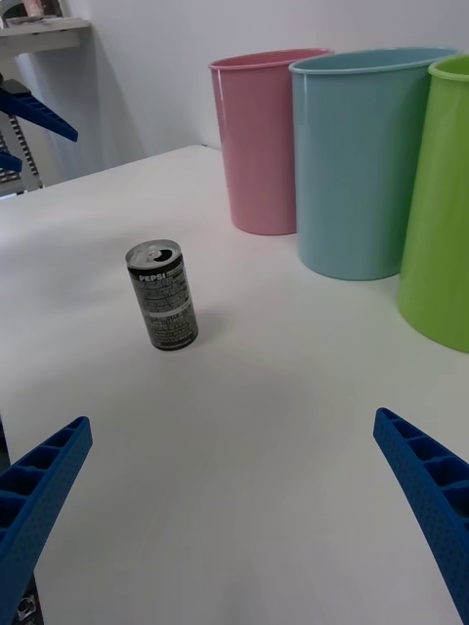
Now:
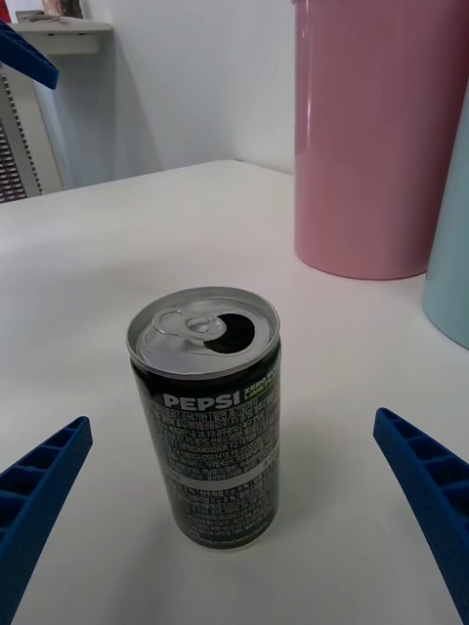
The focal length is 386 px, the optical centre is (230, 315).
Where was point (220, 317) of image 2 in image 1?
[160, 250]
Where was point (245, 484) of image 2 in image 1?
[175, 315]
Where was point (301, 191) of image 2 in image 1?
[227, 182]
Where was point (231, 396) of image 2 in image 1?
[161, 275]
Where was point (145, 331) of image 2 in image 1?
[132, 257]
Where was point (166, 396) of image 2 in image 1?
[140, 276]
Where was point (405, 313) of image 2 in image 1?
[285, 253]
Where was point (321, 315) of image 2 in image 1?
[237, 257]
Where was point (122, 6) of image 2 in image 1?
[98, 7]
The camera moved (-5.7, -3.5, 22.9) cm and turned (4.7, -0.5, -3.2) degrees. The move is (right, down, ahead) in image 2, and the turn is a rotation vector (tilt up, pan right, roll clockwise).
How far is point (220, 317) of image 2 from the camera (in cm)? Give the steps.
Match in image 1: (160, 250)
Lens distortion: small
Without the rotation = (160, 250) rotated by (-4.7, 0.5, 3.2) degrees = (167, 279)
Disparity in x = 167 - 220 = -53 px
Pixels from centre = 167 - 230 = -63 px
Depth = (focal length × move right - pixels from centre × move ahead) / disparity = (386 × (-5.7) - (-63) × 22.9) / (-53) = (-2200.2 - (-1442.7)) / (-53) = -757.5 / (-53) = 14.3 cm
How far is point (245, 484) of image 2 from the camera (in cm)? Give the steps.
Match in image 1: (175, 315)
Lens distortion: small
Without the rotation = (175, 315) rotated by (-4.7, 0.5, 3.2) degrees = (177, 344)
Disparity in y = 344 - 484 = -140 px
Pixels from centre = 344 - 315 = 29 px
Depth = (focal length × move down - pixels from centre × move ahead) / disparity = (386 × (-3.5) - 29 × 22.9) / (-140) = (-1351 - 664.1) / (-140) = -2015.1 / (-140) = 14.4 cm
